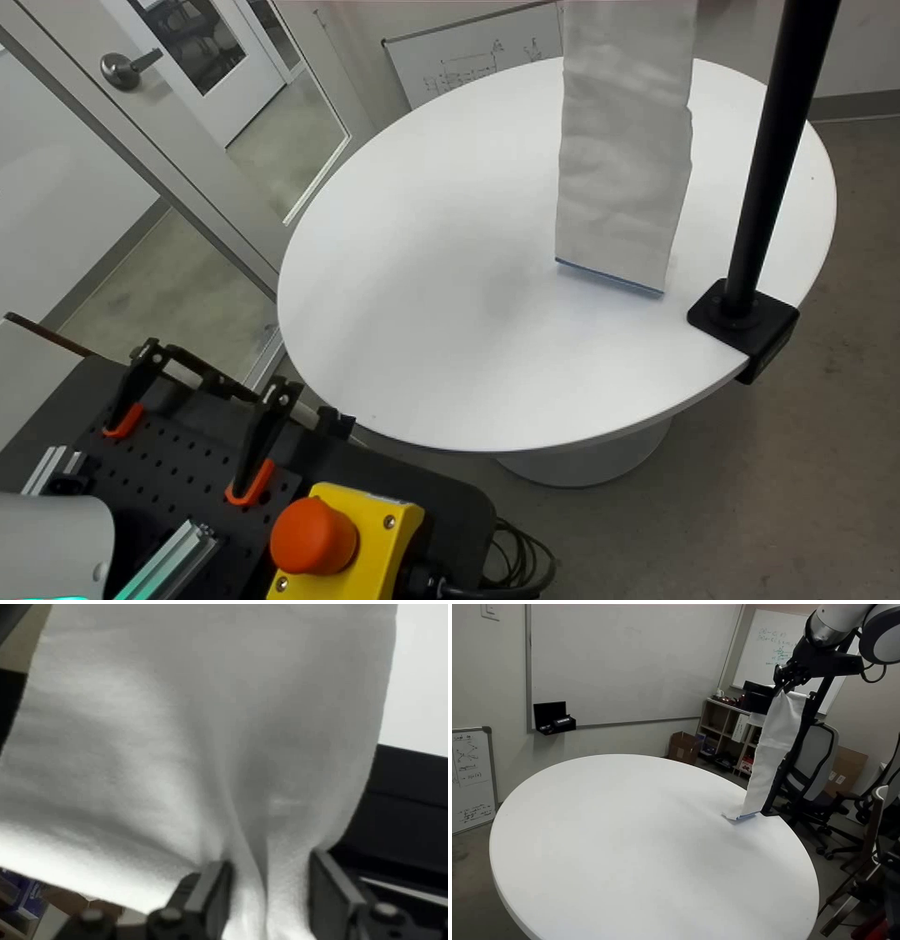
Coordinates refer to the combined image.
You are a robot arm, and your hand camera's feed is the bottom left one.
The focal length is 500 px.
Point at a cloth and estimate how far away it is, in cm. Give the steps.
Position in the image: (171, 721)
Edge pixels: (20, 706), (367, 781)
Size in pixels = √((367 − 20)² + (781 − 706)²) = 355 px
True size ≈ 12.9 cm
Distance = focal length × true size ÷ size in pixels = 500 × 12.9 ÷ 355 = 18.2 cm
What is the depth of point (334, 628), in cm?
18.8
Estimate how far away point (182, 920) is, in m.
0.124
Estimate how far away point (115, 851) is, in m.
0.166
